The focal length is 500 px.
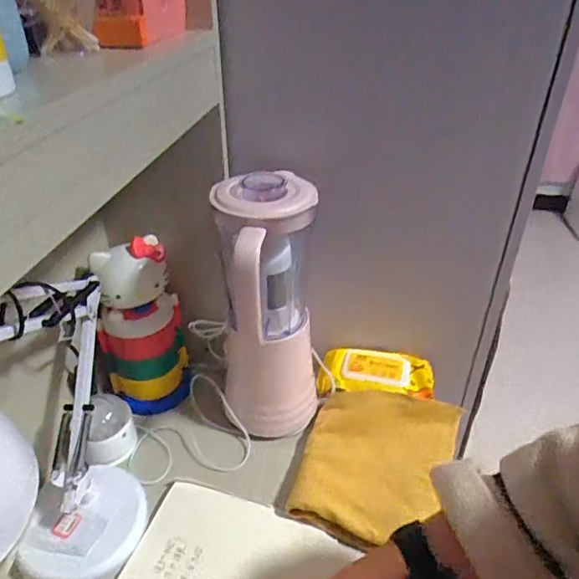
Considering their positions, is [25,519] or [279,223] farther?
[279,223]

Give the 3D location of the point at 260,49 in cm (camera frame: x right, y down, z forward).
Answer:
(-3.2, -26.5, 55.4)

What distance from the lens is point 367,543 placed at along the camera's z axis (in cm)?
57.0

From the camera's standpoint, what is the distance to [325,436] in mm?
679

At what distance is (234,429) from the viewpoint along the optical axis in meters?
0.72

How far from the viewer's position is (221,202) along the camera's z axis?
544mm

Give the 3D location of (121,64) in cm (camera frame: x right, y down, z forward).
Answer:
(-14.7, -19.8, 44.0)

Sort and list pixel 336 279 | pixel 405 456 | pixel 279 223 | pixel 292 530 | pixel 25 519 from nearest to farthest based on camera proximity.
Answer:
1. pixel 25 519
2. pixel 279 223
3. pixel 292 530
4. pixel 405 456
5. pixel 336 279

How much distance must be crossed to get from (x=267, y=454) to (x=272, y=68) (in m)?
0.49

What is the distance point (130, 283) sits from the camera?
2.142 ft

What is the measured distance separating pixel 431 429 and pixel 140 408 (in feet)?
1.36

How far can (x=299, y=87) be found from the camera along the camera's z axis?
49.8 centimetres

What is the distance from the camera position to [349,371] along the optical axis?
74.7 cm

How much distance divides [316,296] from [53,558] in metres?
0.49

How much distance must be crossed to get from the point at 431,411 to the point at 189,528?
35.2cm

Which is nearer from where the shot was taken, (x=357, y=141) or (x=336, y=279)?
(x=357, y=141)

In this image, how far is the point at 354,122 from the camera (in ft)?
1.81

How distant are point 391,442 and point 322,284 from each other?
261 millimetres

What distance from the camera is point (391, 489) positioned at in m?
0.61

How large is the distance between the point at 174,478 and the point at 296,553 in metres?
0.19

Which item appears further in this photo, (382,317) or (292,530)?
(382,317)

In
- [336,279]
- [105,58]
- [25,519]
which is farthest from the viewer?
[336,279]

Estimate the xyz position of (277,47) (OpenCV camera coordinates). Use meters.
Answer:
(-0.012, -0.241, 0.500)
